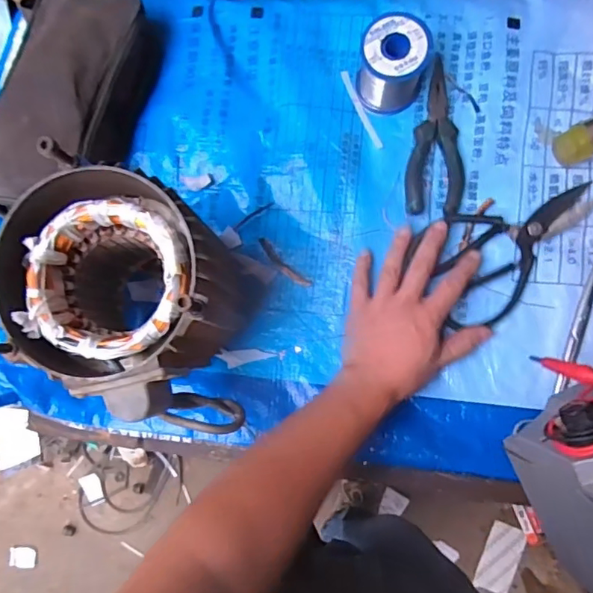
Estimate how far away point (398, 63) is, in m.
0.471
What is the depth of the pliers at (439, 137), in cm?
51.2
